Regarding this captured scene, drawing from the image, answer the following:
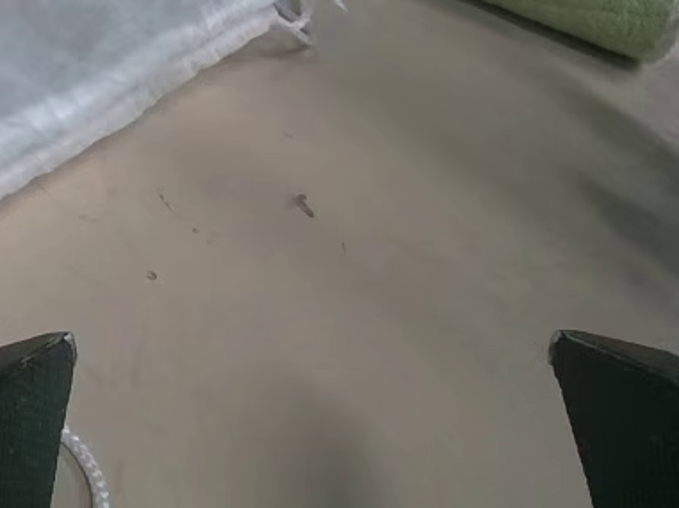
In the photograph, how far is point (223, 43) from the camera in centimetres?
20.7

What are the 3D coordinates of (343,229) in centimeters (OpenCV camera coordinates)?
(0.1, -0.6, 18.1)

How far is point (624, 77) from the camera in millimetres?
319

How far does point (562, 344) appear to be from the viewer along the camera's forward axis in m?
0.107

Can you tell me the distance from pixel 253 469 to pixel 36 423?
0.171ft

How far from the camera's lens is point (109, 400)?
123mm

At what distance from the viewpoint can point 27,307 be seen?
0.129 meters

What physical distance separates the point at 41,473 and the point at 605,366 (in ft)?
0.238

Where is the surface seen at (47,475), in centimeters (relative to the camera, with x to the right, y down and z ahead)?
(-3.7, 2.8, 8.5)

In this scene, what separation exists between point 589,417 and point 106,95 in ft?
0.442

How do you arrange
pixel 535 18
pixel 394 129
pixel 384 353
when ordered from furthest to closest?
pixel 535 18 > pixel 394 129 > pixel 384 353

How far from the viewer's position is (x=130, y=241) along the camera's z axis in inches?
5.95

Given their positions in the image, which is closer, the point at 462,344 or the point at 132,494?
the point at 132,494

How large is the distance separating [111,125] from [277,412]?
84 millimetres

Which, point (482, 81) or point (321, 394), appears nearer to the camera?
point (321, 394)

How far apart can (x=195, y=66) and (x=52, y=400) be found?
130 millimetres

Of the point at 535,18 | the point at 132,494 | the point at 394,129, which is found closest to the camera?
the point at 132,494

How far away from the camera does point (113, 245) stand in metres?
0.148

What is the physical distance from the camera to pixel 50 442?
8.8 cm

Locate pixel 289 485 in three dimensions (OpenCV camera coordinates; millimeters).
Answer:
(-9, 42, 126)

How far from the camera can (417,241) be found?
0.189 meters

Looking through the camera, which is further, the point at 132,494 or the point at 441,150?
the point at 441,150

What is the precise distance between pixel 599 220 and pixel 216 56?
0.418ft
